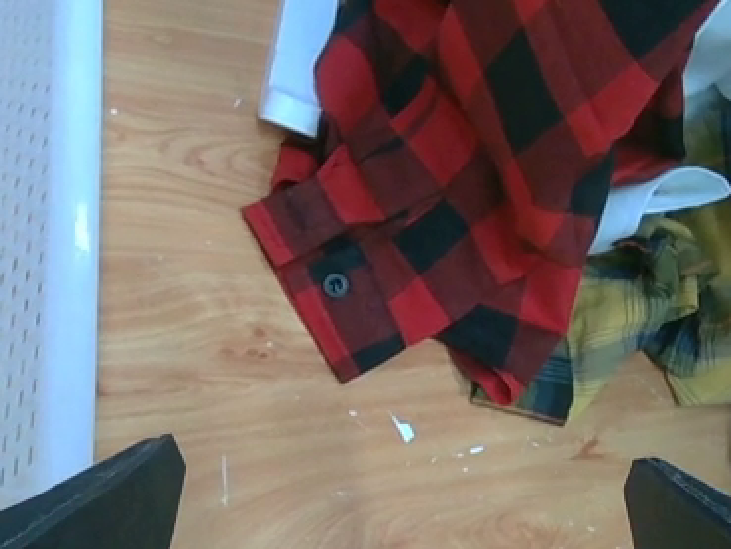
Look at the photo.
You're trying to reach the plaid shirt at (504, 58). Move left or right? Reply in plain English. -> The plaid shirt at (504, 58)? right.
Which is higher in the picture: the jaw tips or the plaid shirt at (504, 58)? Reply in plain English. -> In the picture, the plaid shirt at (504, 58) appears higher than the jaw tips.
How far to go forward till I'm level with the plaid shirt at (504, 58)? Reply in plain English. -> 209mm more.
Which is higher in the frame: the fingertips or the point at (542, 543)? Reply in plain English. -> The fingertips are higher in the frame.
